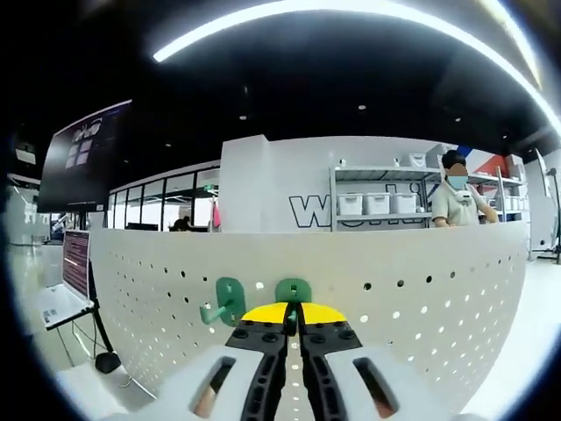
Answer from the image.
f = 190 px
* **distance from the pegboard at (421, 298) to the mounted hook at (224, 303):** 6.1 inches
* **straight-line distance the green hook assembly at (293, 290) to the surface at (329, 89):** 95.2 inches
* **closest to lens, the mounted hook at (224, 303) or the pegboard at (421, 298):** the pegboard
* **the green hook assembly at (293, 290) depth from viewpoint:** 4.8 inches
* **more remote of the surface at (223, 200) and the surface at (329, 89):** the surface at (223, 200)
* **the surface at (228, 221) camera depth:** 103.2 inches
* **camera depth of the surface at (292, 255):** 4.9 inches
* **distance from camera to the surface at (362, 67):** 56.8 inches
